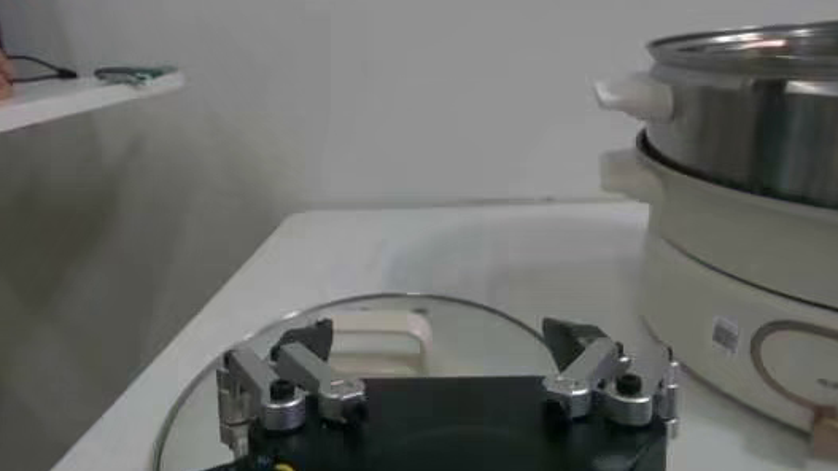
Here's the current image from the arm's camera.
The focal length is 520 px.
Q: Could you tell me how long the handle at 635,96 is in the real world? I need it in cm.
A: About 4.6 cm
Q: Quick one: depth of the handle at 635,96? I need it in cm.
A: About 34.4 cm
